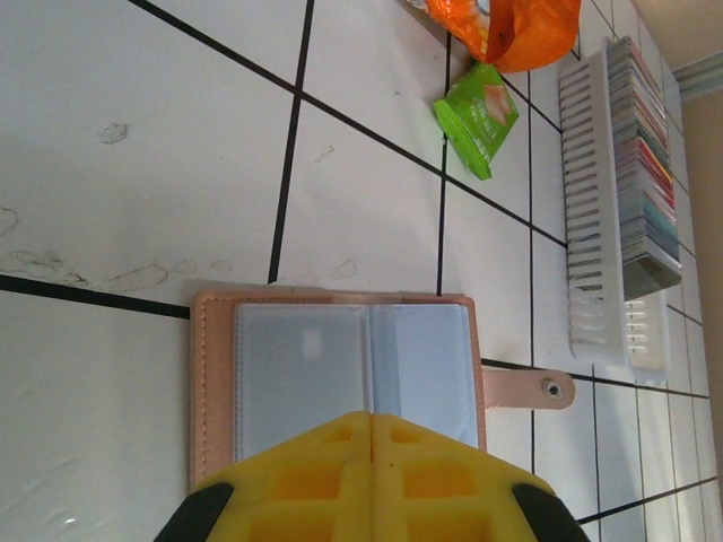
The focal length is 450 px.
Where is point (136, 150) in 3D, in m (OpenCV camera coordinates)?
(-0.071, -0.039, 0.142)

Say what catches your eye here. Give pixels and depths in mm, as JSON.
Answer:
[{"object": "white tray", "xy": [593, 203], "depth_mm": 336}]

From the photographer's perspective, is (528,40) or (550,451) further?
(550,451)

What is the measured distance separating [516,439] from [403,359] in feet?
0.396

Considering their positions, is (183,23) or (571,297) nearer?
(183,23)

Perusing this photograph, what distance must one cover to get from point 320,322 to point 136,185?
79 millimetres

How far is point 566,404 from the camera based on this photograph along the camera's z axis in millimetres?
241

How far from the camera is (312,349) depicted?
0.166 meters

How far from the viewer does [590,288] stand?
326 mm

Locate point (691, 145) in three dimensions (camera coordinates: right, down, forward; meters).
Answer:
(0.549, -0.213, 0.731)

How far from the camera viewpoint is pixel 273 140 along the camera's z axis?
0.178 m

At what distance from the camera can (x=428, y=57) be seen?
10.13 inches

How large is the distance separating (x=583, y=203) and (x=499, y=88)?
12.5 centimetres

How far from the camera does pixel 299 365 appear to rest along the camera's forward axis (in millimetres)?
162

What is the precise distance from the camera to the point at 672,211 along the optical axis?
362 millimetres

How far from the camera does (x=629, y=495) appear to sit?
1.228 ft

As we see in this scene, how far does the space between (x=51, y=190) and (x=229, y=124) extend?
0.065m

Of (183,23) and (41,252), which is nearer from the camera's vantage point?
(41,252)
